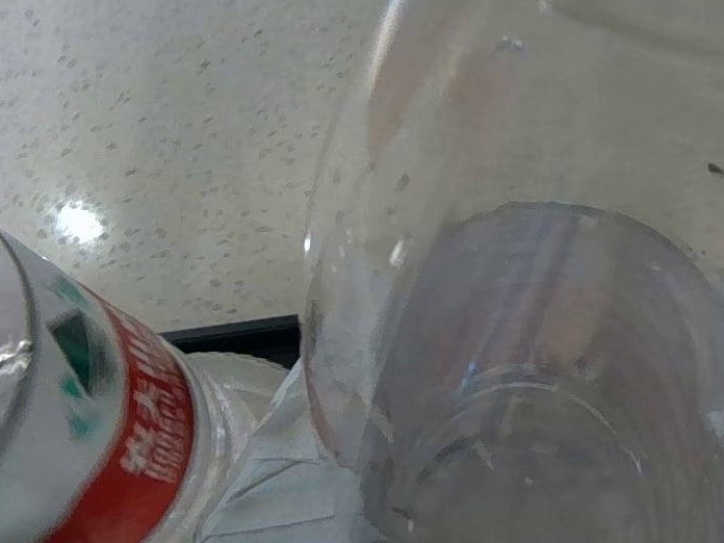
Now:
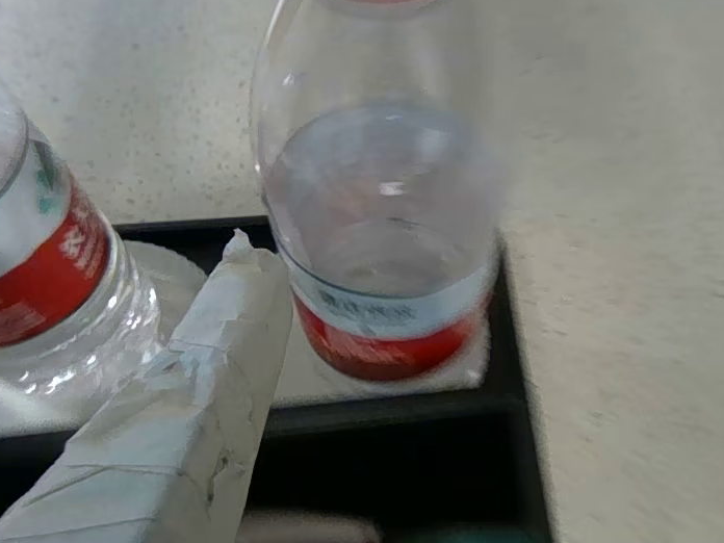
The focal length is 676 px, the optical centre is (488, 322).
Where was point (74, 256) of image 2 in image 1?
[142, 466]
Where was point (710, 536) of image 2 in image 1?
out of view
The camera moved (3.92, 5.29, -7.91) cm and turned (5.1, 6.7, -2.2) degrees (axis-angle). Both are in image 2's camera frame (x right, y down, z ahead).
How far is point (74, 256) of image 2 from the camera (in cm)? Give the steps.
In image 1: (142, 466)
Lens distortion: small
Corrected for the turn = (142, 466) rotated by (-5.1, -6.7, 2.2) degrees = (18, 527)
Parallax in y = 527 - 256 = 271 px
Pixels from centre = 527 - 322 = 205 px
Depth = (focal length · move down - pixels from centre · move ahead) / parallax = (676 · 5.29 - 205 · (-7.91)) / 271 = (3576.04 - (-1621.55)) / 271 = 5197.59 / 271 = 19.2 cm
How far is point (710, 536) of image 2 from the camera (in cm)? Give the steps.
In image 1: out of view, so can't triangulate
Depth ≈ 24.5 cm
